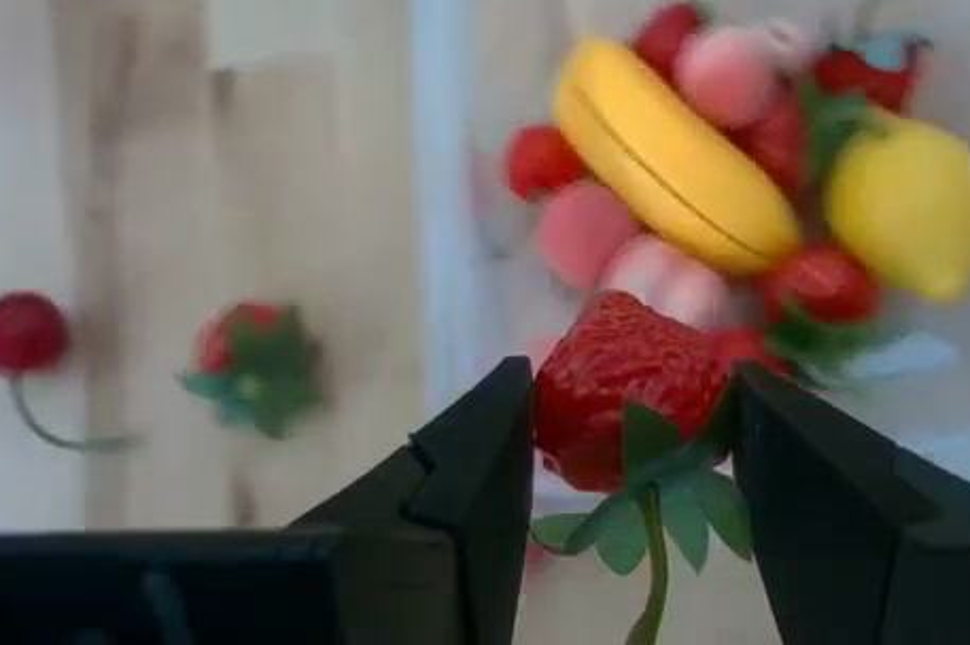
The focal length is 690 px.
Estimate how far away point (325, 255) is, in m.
0.225
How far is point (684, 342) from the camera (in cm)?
10.0
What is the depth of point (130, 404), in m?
0.211
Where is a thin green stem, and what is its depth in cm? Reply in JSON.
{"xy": [100, 444], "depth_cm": 20.7}
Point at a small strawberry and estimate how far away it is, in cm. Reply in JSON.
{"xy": [676, 20], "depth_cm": 21.1}
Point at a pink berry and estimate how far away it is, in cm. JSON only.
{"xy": [726, 81], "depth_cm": 19.2}
